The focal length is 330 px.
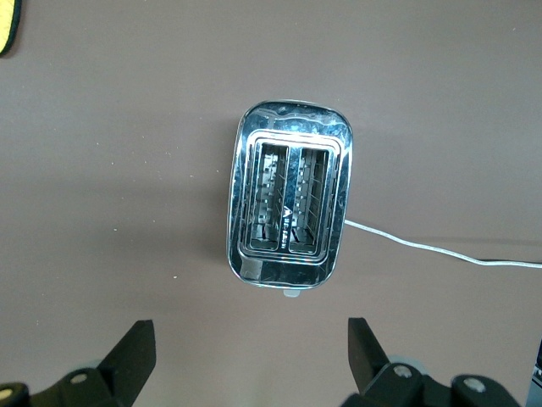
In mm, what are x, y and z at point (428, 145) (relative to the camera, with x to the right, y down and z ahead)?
(288, -110, 605)

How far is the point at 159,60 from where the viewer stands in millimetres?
567

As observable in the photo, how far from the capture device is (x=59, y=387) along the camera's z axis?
0.332 feet

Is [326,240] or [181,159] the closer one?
[326,240]

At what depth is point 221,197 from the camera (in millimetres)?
606

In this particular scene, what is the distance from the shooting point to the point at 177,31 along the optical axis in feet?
1.839

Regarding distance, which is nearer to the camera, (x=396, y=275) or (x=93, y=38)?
(x=93, y=38)

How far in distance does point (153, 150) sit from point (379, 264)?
476 mm

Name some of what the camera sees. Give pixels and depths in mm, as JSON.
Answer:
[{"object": "toaster", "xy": [290, 204], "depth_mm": 425}]

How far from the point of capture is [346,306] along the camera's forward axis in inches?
25.48

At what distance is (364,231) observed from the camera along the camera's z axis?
62.5 centimetres

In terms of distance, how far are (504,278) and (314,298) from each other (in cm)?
38.3

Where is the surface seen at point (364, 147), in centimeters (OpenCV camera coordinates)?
(16.8, -10.4, 60.2)

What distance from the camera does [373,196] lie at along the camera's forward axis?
0.616 meters

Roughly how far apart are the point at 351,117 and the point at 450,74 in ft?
0.645

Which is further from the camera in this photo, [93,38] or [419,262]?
[419,262]

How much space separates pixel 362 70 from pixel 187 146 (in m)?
0.341

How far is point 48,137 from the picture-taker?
1.898 ft
